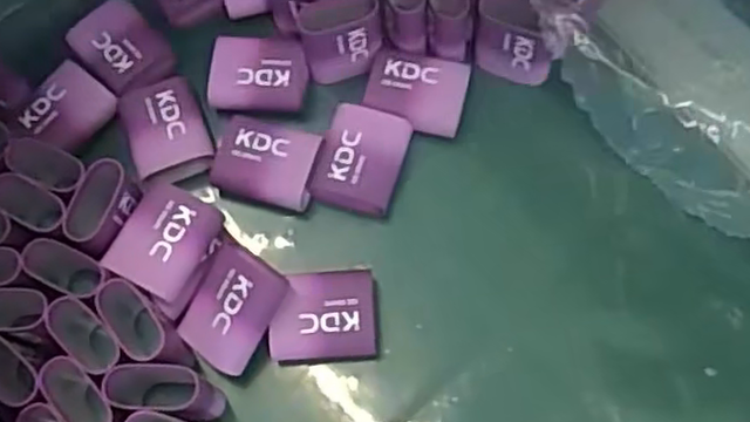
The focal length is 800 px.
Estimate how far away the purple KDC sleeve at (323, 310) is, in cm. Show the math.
Edge pixels: (270, 323), (378, 323)
Real size ≈ 4.4 cm
Size in the image = 378 − 270 = 108 px
Distance from the camera = focal length × real size ÷ size in the image = 800 × 4.4 ÷ 108 = 32.6 cm
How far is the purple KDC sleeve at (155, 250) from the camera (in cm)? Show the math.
Edge pixels: (194, 196), (136, 285)
Real size ≈ 4.2 cm
Size in the image = √((194 − 136)² + (285 − 196)²) = 106 px
Distance from the camera = focal length × real size ÷ size in the image = 800 × 4.2 ÷ 106 = 31.7 cm
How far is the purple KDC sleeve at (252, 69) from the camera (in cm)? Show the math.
Edge pixels: (208, 74), (309, 74)
Real size ≈ 4.5 cm
Size in the image = 309 − 208 = 101 px
Distance from the camera = focal length × real size ÷ size in the image = 800 × 4.5 ÷ 101 = 35.6 cm
